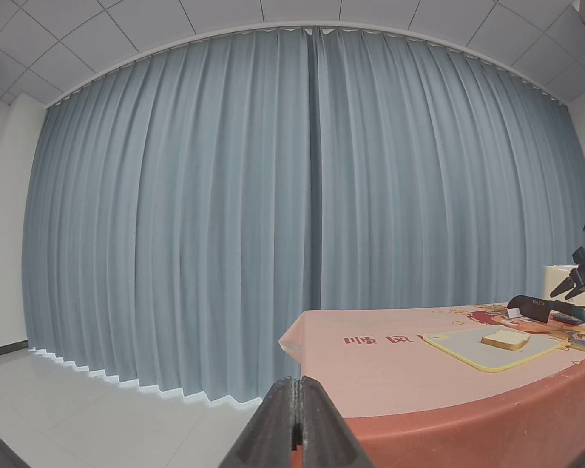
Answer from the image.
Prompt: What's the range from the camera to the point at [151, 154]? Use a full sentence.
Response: From the look of it, the point at [151, 154] is 1.40 m from the camera.

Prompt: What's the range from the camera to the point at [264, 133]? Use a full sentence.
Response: From the look of it, the point at [264, 133] is 1.36 m from the camera.

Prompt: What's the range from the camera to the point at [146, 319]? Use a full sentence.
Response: From the look of it, the point at [146, 319] is 1.24 m from the camera.

